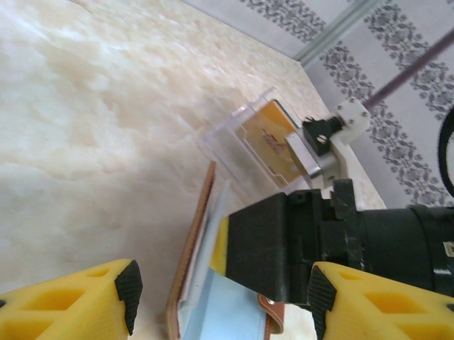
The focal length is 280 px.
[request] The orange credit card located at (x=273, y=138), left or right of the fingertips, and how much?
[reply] right by 5.4 centimeters
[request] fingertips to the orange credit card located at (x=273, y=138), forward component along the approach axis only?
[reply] about 22.8 centimeters
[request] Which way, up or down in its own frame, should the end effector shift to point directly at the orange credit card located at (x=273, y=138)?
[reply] down
